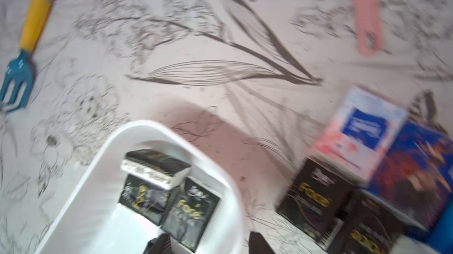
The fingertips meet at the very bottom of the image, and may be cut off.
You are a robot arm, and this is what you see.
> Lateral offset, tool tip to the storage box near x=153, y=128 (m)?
0.062 m to the left
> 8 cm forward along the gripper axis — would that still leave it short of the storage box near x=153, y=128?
Yes
